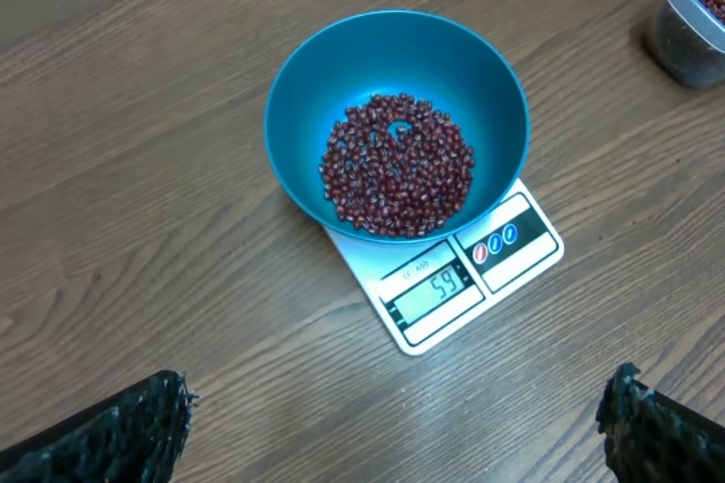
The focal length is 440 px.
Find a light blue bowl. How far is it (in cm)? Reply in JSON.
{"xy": [391, 51], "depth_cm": 32.4}
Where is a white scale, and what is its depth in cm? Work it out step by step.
Position in the image: (432, 282)
Edges: (368, 296), (529, 195)
Span in pixels = sqrt((529 - 368)^2 + (296 - 195)^2) = 190 px
Actual span ≈ 15.1 cm
Distance = focal length * actual span / span in pixels = 440 * 15.1 / 190 = 35.0 cm
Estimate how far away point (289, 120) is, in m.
0.300
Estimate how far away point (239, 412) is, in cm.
31.9
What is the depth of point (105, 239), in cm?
35.6
